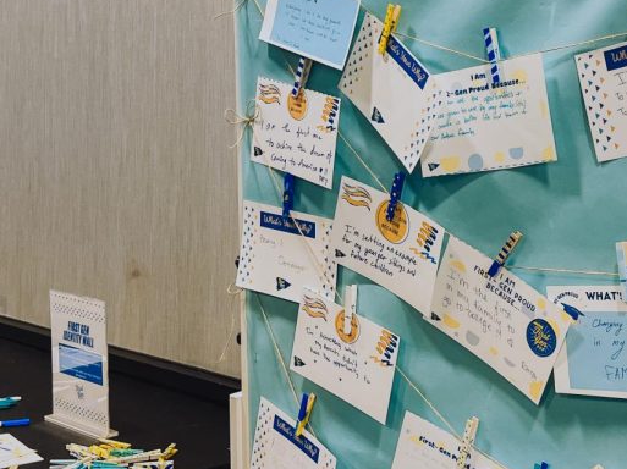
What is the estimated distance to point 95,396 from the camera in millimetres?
1907

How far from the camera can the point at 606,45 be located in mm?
1070

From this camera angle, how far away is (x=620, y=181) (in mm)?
1079

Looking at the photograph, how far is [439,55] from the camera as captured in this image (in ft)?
4.01

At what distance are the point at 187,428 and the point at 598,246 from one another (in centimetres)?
108

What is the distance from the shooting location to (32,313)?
105 inches

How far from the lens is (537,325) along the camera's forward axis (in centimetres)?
115

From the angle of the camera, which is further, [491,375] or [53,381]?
[53,381]

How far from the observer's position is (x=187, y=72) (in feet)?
6.99

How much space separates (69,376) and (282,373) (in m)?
0.65

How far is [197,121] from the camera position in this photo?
2.13 m

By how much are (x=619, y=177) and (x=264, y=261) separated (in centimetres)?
55

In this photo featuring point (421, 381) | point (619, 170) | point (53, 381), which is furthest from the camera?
point (53, 381)

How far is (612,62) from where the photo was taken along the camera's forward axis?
3.48 ft

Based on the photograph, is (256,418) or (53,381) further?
(53,381)

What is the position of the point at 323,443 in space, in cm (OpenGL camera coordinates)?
(2, -28, -140)

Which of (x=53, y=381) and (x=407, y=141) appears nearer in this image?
(x=407, y=141)

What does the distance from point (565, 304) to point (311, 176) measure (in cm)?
40

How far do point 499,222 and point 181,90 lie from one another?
112 centimetres

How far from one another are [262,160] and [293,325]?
234mm

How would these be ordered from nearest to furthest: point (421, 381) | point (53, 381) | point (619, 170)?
point (619, 170) → point (421, 381) → point (53, 381)

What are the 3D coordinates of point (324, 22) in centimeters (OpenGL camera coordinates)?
(2, 28, -133)

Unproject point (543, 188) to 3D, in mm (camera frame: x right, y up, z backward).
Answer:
(264, 52, -1144)
